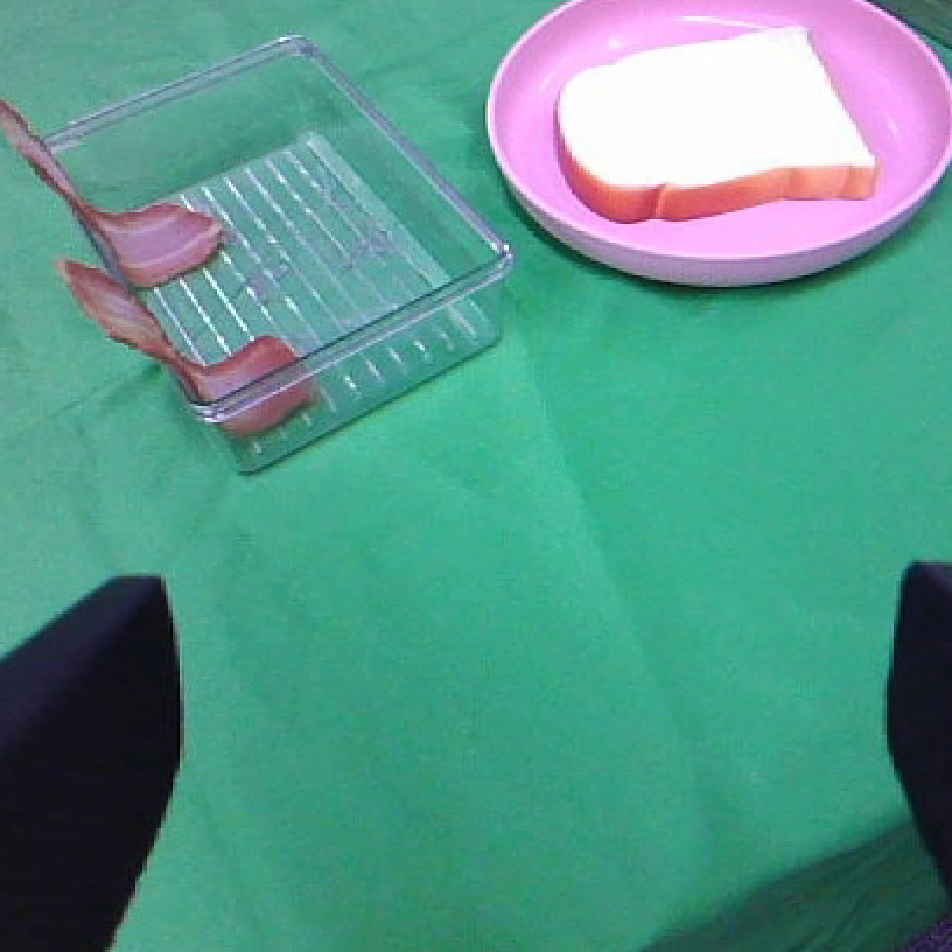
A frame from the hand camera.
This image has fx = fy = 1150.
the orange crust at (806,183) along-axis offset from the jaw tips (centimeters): 39.8
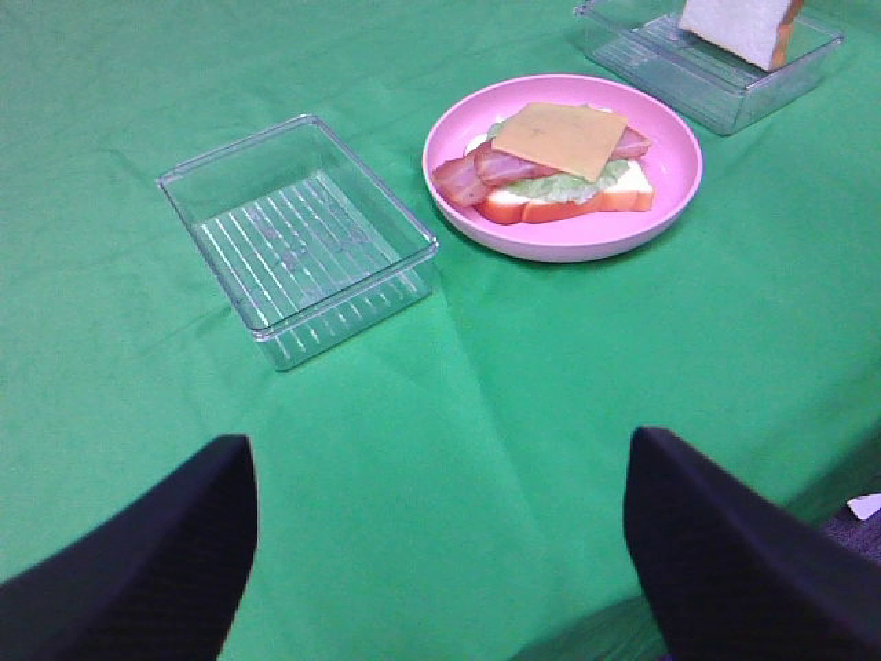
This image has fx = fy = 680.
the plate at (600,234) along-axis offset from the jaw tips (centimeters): 38.1
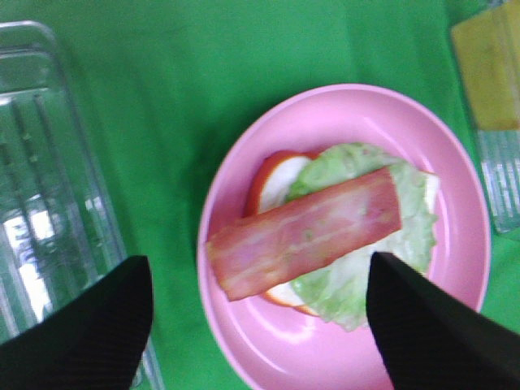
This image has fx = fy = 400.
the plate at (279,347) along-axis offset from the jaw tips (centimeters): 9.5
